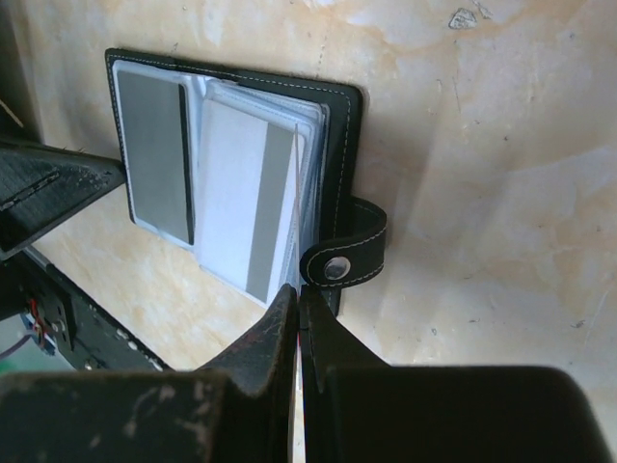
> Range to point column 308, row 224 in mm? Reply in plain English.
Point column 308, row 224 has a depth from the camera of 172 mm.
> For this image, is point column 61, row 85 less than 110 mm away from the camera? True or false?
False.
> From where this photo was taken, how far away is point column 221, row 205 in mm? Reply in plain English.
The camera sees point column 221, row 205 at a depth of 198 mm.
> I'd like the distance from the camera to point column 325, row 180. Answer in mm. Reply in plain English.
The depth at point column 325, row 180 is 163 mm.
